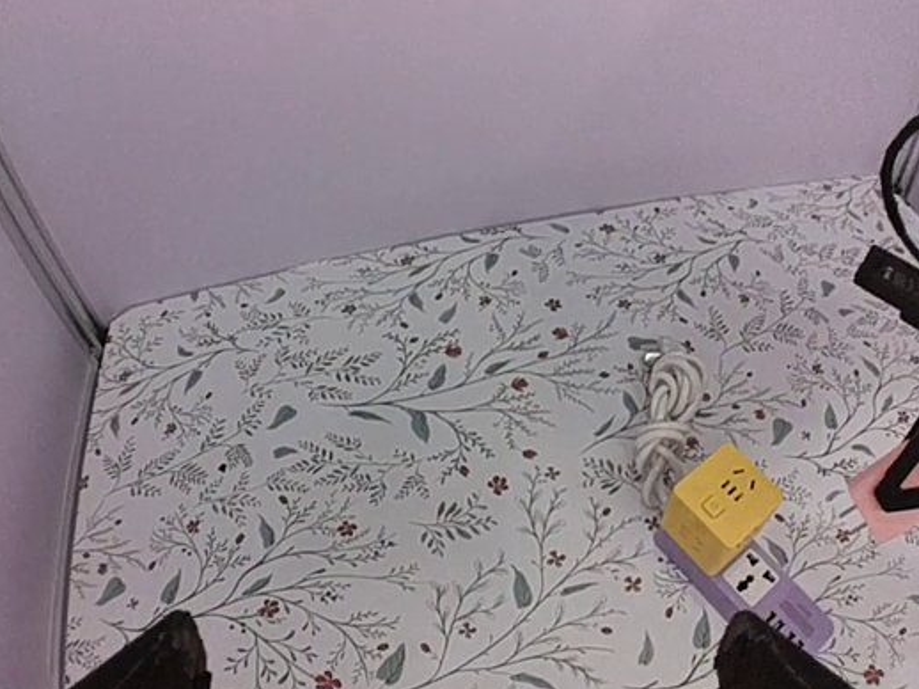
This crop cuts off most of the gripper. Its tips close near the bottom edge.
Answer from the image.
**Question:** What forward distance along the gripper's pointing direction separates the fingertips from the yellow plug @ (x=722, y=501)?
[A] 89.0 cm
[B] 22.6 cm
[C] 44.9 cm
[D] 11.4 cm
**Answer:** B

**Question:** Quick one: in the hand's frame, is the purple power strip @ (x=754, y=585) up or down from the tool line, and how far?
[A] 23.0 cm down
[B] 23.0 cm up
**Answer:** A

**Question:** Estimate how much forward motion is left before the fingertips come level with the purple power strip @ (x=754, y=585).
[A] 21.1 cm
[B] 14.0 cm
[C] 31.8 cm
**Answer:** A

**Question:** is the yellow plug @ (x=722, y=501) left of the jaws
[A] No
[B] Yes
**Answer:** A

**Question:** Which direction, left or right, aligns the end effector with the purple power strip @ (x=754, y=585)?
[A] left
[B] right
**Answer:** B

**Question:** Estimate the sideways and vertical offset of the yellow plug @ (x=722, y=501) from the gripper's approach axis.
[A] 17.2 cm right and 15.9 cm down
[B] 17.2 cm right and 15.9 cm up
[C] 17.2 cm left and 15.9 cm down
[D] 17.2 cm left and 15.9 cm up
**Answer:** A

